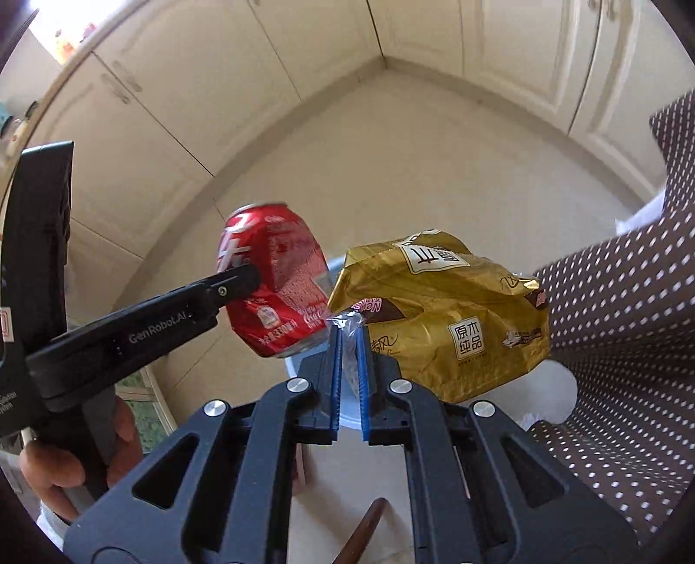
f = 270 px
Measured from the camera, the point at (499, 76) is 22.6 inches away.
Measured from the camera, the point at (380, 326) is 5.3 inches away.
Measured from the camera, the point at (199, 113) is 25.2 inches away.
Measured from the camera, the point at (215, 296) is 5.2 inches away.
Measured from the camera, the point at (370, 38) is 31.3 inches away.
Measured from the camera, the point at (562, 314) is 7.1 inches away.
